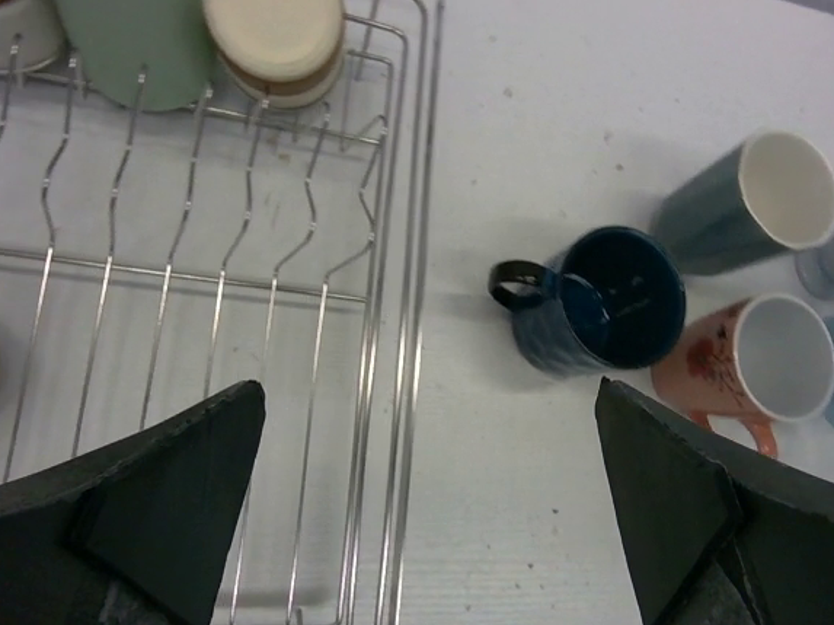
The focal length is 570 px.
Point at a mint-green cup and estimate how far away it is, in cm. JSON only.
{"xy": [128, 24], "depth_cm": 27.4}
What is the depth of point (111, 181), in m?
0.35
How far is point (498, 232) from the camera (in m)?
0.42
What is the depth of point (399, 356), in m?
0.38
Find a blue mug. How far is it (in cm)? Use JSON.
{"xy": [597, 311], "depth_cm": 42.1}
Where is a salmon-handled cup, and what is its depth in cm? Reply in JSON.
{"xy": [756, 363], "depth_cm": 39.0}
